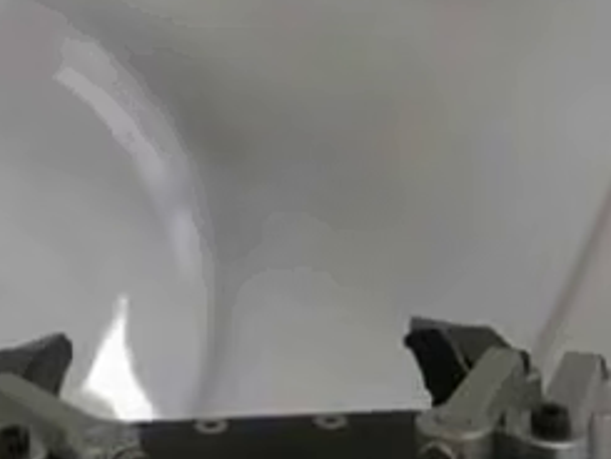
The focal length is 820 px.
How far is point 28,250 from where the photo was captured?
1.434 ft

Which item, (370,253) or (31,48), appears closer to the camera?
(31,48)

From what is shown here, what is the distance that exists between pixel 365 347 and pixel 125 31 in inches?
9.32

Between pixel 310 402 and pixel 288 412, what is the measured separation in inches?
0.58

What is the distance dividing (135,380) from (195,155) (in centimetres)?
13.1

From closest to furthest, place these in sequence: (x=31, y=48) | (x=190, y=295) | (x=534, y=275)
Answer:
(x=31, y=48) → (x=190, y=295) → (x=534, y=275)

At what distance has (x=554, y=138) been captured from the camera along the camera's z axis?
54.7 centimetres

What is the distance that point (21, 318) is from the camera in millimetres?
440

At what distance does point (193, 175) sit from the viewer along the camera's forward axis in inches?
18.15

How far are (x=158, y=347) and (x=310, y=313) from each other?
9.4cm

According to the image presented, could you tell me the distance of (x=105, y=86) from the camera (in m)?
0.43

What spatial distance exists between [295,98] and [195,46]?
6.7cm

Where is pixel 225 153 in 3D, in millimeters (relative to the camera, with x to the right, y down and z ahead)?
(-48, -44, 475)

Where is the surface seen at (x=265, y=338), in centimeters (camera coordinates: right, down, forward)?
(-2.5, 6.3, 49.3)

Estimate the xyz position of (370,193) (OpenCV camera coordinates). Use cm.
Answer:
(3.7, -2.3, 50.8)

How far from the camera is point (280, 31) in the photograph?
48.1 cm

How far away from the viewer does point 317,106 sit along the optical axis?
492 mm

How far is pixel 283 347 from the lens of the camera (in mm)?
497

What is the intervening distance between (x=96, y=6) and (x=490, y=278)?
0.964ft

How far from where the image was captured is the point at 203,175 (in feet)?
1.54

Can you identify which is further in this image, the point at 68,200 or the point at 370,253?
the point at 370,253

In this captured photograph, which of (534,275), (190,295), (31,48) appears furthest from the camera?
(534,275)
